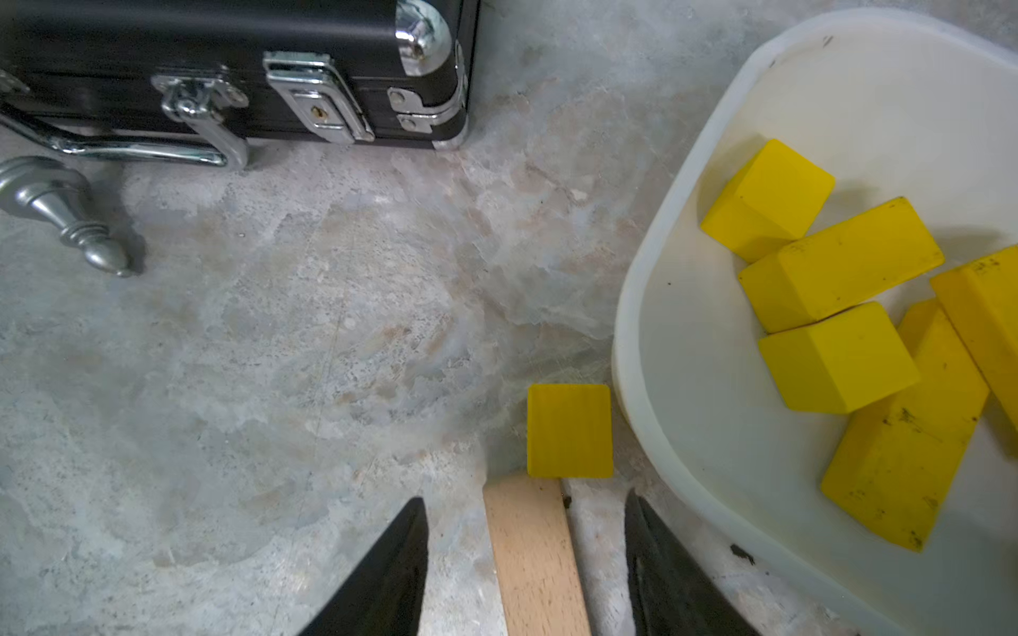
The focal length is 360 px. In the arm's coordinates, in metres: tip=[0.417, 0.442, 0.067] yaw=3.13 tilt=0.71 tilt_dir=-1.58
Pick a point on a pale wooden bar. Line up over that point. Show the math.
Pale wooden bar: pixel (537, 562)
Going straight down, the gripper lands at: (520, 486)
Gap right in the picture ≈ 0.006 m
Gap up in the picture ≈ -0.024 m
Picture right, in the arm's axes = (cos(yaw), sin(yaw)) = (cos(3.13), sin(3.13)) = (-1.000, 0.012)
Picture up, in the arm's axes = (-sin(yaw), cos(yaw)) = (-0.012, -1.000)
Move = gap right * picture right + gap up * picture up = 0.006 * (-1.000, 0.012) + (-0.024) * (-0.012, -1.000) = (-0.006, 0.024) m
Target = tip + move = (0.417, 0.442) + (-0.006, 0.024) = (0.411, 0.466) m
Length of the move = sqrt((-0.006)^2 + 0.024^2) = 0.025 m
Lined up already (within 0.02 m)? 0.025 >= 0.02, so no
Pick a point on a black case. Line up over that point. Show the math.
Black case: pixel (220, 33)
Going straight down, the gripper lands at: (520, 486)
Gap right in the picture ≈ -0.105 m
Gap up in the picture ≈ 0.144 m
Picture right, in the arm's axes = (cos(yaw), sin(yaw)) = (cos(3.13), sin(3.13)) = (-1.000, 0.012)
Picture up, in the arm's axes = (-sin(yaw), cos(yaw)) = (-0.012, -1.000)
Move = gap right * picture right + gap up * picture up = -0.105 * (-1.000, 0.012) + 0.144 * (-0.012, -1.000) = (0.103, -0.145) m
Target = tip + move = (0.417, 0.442) + (0.103, -0.145) = (0.520, 0.297) m
Length of the move = sqrt(0.103^2 + (-0.145)^2) = 0.178 m
Lined up already (within 0.02 m)? 0.178 >= 0.02, so no
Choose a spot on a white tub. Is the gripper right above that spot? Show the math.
White tub: pixel (633, 330)
Going straight down, the gripper lands at: (520, 486)
Gap right in the picture ≈ 0.029 m
Gap up in the picture ≈ 0.045 m
Picture right, in the arm's axes = (cos(yaw), sin(yaw)) = (cos(3.13), sin(3.13)) = (-1.000, 0.012)
Picture up, in the arm's axes = (-sin(yaw), cos(yaw)) = (-0.012, -1.000)
Move = gap right * picture right + gap up * picture up = 0.029 * (-1.000, 0.012) + 0.045 * (-0.012, -1.000) = (-0.030, -0.045) m
Target = tip + move = (0.417, 0.442) + (-0.030, -0.045) = (0.387, 0.397) m
Length of the move = sqrt((-0.030)^2 + (-0.045)^2) = 0.054 m
Lined up (within 0.02 m)? 0.054 >= 0.02, so no
